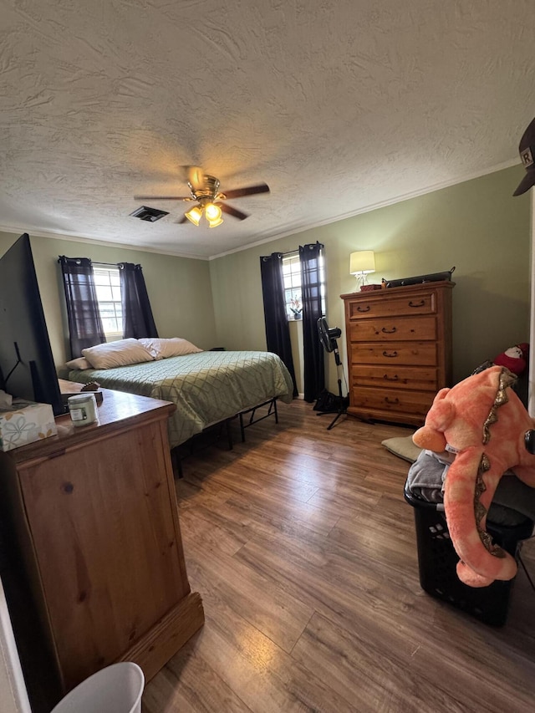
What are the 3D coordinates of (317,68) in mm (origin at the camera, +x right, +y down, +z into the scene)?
(238, -1374, 1316)

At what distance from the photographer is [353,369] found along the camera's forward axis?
3.00m

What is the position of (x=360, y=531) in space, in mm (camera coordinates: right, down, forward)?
(512, 959, 1512)

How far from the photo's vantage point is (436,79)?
1426 millimetres

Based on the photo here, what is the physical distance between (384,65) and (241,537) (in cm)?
253

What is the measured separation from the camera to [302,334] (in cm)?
391

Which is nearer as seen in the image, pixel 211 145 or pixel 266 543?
pixel 266 543

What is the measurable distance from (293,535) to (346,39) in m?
2.39

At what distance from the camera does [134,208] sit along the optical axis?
106 inches

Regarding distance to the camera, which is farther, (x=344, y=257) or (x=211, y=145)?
(x=344, y=257)

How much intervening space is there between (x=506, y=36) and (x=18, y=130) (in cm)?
249

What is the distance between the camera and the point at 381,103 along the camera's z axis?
5.12ft

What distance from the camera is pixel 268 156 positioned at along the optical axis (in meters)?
2.02

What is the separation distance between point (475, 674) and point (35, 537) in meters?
1.41

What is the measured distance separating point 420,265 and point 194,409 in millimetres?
2676

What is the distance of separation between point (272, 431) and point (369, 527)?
1535mm

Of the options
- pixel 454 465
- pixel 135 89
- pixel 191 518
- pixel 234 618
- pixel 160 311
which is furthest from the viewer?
pixel 160 311

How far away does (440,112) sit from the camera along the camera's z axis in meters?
1.66

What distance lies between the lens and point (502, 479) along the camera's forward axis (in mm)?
1000

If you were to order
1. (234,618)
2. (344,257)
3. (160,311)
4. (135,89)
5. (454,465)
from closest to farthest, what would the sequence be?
(454,465)
(234,618)
(135,89)
(344,257)
(160,311)

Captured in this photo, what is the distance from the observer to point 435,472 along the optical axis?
1.07 m

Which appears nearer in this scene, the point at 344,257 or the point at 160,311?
the point at 344,257

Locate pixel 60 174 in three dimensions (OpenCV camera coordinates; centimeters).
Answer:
(-152, -133, 202)
